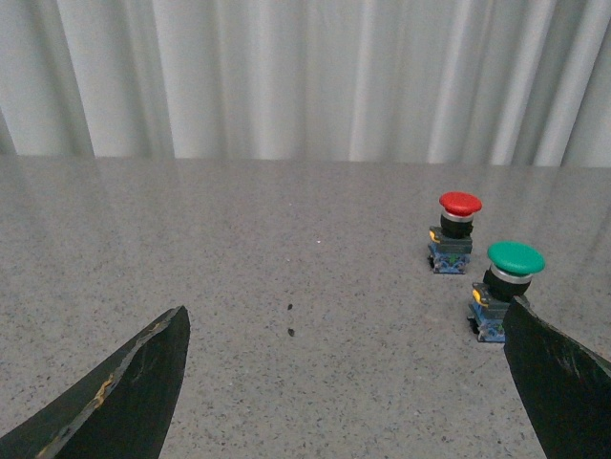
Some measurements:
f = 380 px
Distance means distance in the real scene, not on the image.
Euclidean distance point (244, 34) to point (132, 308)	478 mm
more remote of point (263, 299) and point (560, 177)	Point (560, 177)
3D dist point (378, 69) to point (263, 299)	451 mm
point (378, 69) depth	614 mm
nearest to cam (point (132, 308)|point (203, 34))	Point (132, 308)
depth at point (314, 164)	687 mm
